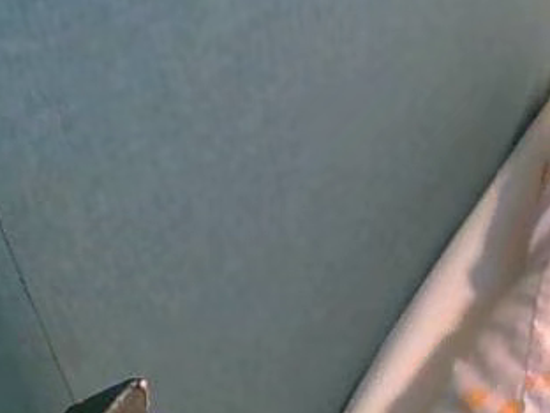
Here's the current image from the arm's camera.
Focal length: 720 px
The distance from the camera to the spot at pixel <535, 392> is 31.1 centimeters.
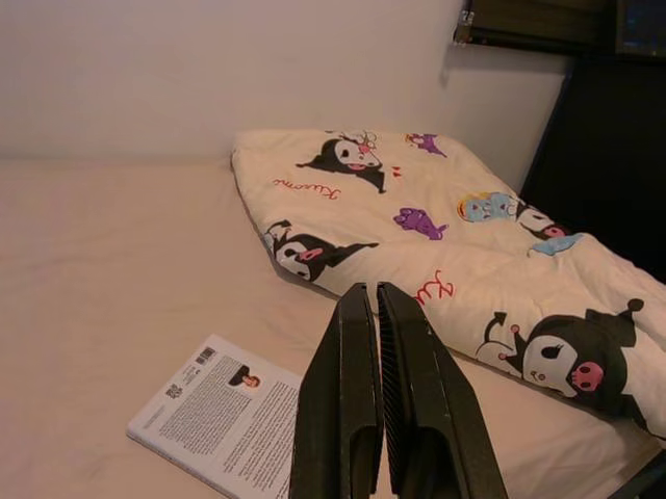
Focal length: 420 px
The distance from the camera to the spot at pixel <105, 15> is 82.4 centimeters.
